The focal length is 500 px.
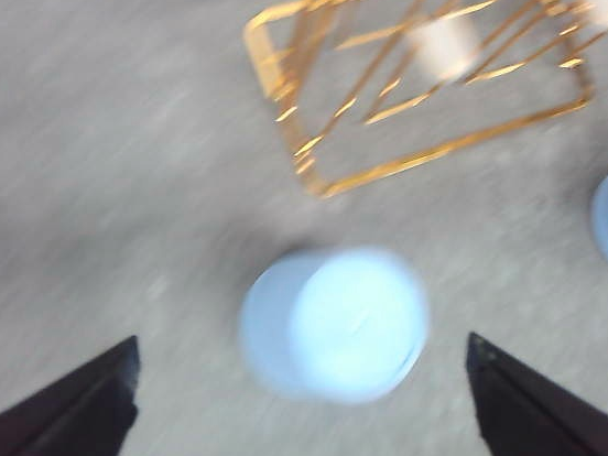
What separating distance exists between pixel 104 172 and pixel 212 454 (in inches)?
7.06

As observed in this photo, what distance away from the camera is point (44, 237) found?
29.4 centimetres

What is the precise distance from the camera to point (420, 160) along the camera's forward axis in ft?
1.139

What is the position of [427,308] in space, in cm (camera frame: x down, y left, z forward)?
(5.3, -8.1, 32.8)

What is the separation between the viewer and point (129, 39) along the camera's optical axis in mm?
326

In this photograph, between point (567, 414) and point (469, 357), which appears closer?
point (567, 414)

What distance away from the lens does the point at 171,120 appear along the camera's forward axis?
321 millimetres

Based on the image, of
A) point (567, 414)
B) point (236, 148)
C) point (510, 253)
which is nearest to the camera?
point (567, 414)

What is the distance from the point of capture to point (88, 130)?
1.017 feet

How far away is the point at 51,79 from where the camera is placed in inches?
12.27

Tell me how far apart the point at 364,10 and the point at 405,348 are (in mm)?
257

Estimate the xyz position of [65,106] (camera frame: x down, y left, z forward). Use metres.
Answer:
(-0.075, 0.147, 0.310)

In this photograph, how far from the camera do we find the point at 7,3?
1.036 feet

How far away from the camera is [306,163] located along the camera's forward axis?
1.088 feet

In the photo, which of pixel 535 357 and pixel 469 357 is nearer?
pixel 469 357

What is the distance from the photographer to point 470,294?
1.101ft

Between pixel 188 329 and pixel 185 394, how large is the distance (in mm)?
37

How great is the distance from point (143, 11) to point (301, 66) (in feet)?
0.357

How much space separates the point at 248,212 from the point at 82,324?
117 millimetres

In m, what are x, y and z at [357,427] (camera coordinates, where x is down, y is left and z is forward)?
(0.123, -0.033, 0.307)

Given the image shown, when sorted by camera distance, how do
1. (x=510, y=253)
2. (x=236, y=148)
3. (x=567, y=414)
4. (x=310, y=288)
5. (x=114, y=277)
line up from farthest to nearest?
(x=510, y=253), (x=236, y=148), (x=114, y=277), (x=310, y=288), (x=567, y=414)

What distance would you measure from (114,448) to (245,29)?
0.296 meters

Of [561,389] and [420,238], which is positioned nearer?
[561,389]
